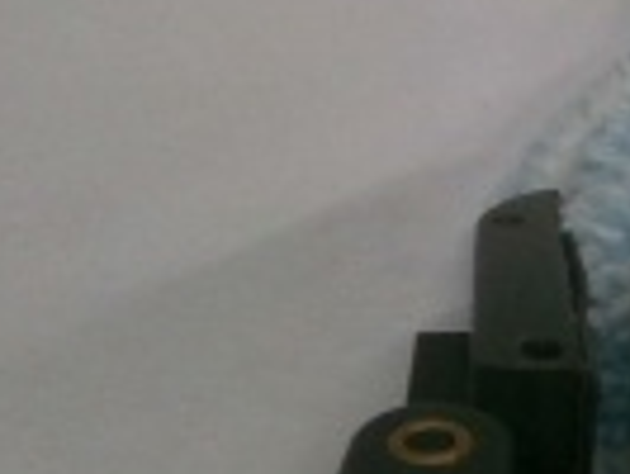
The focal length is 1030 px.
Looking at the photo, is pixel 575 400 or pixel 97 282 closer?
pixel 575 400

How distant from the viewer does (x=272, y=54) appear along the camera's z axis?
4.96 inches

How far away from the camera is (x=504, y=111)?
126mm

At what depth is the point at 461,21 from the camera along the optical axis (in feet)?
0.43

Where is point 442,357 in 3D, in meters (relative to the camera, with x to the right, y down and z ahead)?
(0.011, 0.010, 0.088)

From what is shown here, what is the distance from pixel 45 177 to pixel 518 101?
0.06 metres

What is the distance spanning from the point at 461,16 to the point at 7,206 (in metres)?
0.06

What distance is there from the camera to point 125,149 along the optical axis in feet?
0.39

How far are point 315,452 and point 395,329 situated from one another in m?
0.02

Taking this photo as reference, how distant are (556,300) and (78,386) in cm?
5.2

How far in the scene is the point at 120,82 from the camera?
123mm

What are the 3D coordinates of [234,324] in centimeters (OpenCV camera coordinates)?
(-0.8, 0.9, 11.3)

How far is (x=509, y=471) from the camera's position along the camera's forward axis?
6.6cm

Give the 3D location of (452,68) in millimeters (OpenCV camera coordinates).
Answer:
(17, -21, 128)

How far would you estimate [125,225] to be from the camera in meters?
0.12

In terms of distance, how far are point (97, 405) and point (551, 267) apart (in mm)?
49

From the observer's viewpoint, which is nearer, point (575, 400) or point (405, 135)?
point (575, 400)

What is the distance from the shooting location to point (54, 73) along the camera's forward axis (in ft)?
0.40

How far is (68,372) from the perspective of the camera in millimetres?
109

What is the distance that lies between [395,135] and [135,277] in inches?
1.34

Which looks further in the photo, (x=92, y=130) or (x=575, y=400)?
(x=92, y=130)
